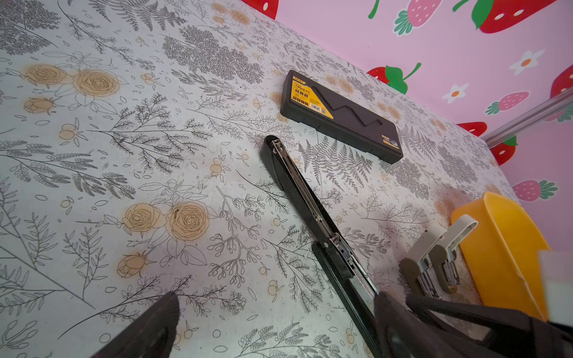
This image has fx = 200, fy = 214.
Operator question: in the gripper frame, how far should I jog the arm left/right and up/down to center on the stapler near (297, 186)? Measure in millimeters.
Shift 26 millimeters right and 21 millimeters down.

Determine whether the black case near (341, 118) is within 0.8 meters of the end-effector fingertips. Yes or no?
yes

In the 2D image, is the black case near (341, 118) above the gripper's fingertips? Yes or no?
Yes.

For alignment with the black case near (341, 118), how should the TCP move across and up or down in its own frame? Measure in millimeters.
You'd move 114 millimeters right and 31 millimeters up.

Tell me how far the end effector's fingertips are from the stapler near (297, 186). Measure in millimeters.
My estimate: 162 millimeters.

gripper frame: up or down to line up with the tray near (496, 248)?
It's down in the gripper's frame.

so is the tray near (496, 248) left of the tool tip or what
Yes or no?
no

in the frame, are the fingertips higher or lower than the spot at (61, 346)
The fingertips are higher in the frame.

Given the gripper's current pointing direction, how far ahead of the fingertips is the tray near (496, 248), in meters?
The tray near (496, 248): 0.176 meters.

